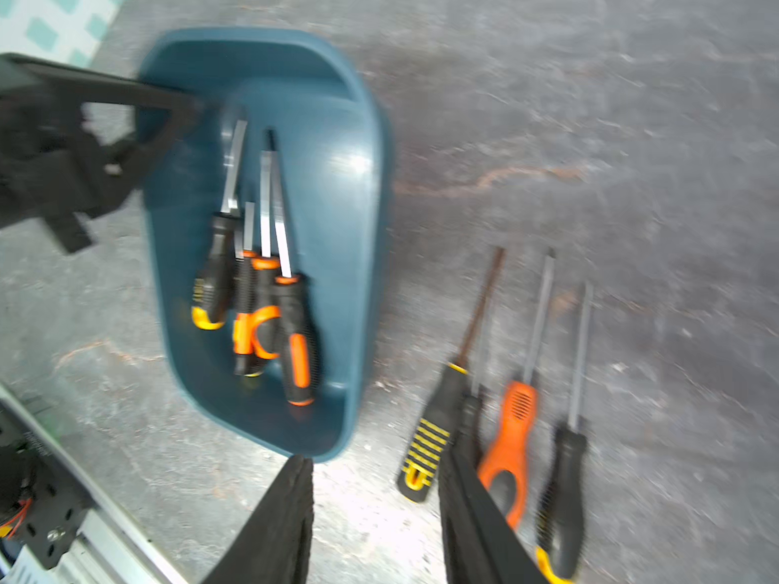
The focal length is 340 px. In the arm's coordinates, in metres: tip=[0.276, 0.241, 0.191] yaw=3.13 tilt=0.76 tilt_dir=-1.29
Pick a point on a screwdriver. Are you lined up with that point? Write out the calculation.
Screwdriver: pixel (561, 505)
Spot straight below the gripper: (437, 422)
Gap right in the image ≈ 0.076 m
Gap up in the image ≈ -0.044 m
Image right, in the arm's axes = (cos(yaw), sin(yaw)) = (cos(3.13), sin(3.13)) = (-1.000, 0.012)
Image up, in the arm's axes = (-sin(yaw), cos(yaw)) = (-0.012, -1.000)
Move = gap right × image right + gap up × image up = 0.076 × (-1.000, 0.012) + (-0.044) × (-0.012, -1.000) = (-0.075, 0.045) m
Target = tip + move = (0.276, 0.241) + (-0.075, 0.045) = (0.201, 0.286) m
Distance to move = √((-0.075)² + 0.045²) = 0.087 m
Lined up (within 0.02 m)? 0.087 ≥ 0.02, so no
